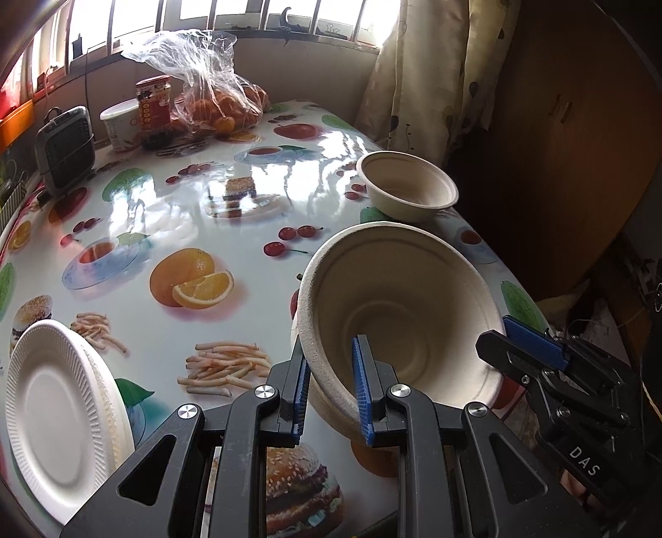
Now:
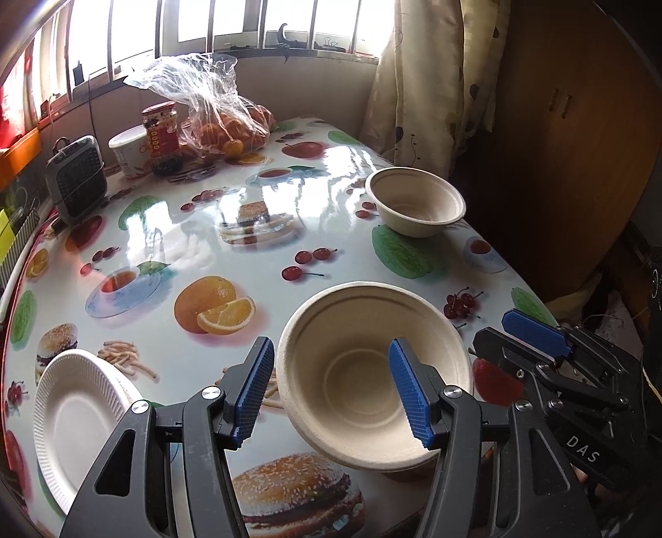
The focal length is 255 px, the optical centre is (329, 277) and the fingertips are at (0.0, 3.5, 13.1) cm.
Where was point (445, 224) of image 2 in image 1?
[436, 208]
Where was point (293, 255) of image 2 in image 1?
[277, 231]
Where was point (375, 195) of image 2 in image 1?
[366, 176]
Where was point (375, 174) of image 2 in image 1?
[367, 155]
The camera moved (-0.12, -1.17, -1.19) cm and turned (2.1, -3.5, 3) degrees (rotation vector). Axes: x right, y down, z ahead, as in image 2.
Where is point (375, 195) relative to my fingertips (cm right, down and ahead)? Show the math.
Match in image 1: (366, 176)
Lens distortion: too large to triangulate
Depth by eye ≈ 30.7 cm
Right of the camera ≈ 5.8 cm
Down from the camera ≈ -10.4 cm
Offset = (right, down, depth) - fingertips = (5.8, -10.4, 30.7) - (0.0, 3.5, 13.1) = (5.8, -13.9, 17.6) cm
Between the fingers? no
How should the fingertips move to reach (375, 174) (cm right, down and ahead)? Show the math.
Match in image 1: (367, 155)
Lens distortion: too large to triangulate
Depth by eye ≈ 31.4 cm
Right of the camera ≈ 6.1 cm
Down from the camera ≈ -13.7 cm
Offset = (right, down, depth) - fingertips = (6.1, -13.7, 31.4) - (0.0, 3.5, 13.1) = (6.1, -17.2, 18.3) cm
Between the fingers? no
